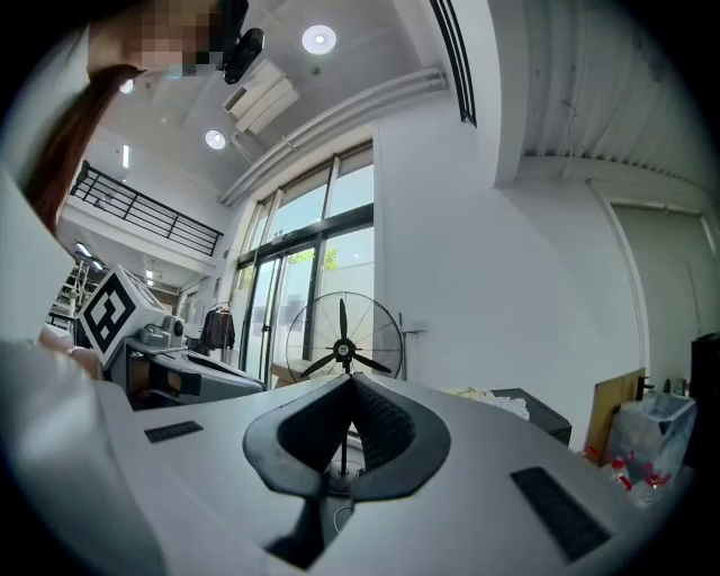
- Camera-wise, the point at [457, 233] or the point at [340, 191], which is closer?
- The point at [457, 233]
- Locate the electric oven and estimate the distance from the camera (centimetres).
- Electric oven not found
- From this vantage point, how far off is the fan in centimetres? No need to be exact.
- 103 cm
